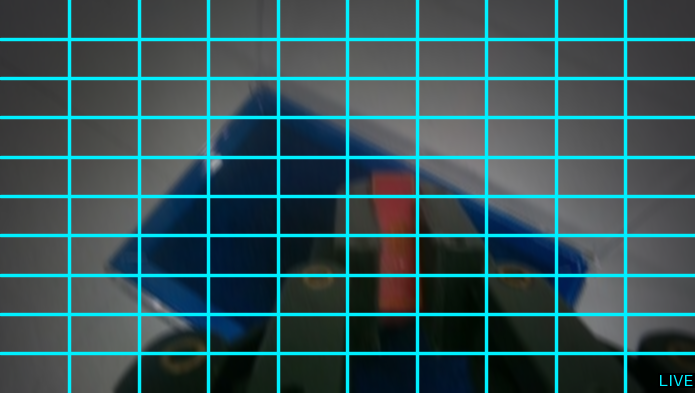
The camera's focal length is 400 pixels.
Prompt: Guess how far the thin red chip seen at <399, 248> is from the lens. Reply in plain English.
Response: Relative to the camera, the thin red chip seen at <399, 248> sits at a depth of 9.3 cm.

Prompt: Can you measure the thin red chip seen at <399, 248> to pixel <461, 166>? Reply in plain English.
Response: The thin red chip seen at <399, 248> and pixel <461, 166> sit about 7.7 cm from each other.

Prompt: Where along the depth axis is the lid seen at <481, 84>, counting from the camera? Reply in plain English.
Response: From the viewpoint of this photo, the lid seen at <481, 84> is 17.2 cm away.

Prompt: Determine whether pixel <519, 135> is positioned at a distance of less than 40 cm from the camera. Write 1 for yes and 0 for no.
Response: 1

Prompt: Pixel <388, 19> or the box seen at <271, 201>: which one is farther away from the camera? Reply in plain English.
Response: Out of pixel <388, 19> and the box seen at <271, 201>, the one further from the camera is pixel <388, 19>.

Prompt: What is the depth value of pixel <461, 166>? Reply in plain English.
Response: From the lens, pixel <461, 166> is about 15.8 cm away.

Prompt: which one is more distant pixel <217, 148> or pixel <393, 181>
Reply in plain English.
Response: As for pixel <217, 148> and pixel <393, 181>, the farther away is pixel <217, 148>.

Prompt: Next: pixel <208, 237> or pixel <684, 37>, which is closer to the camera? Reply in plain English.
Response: Between pixel <208, 237> and pixel <684, 37>, the one closer to the camera is pixel <208, 237>.

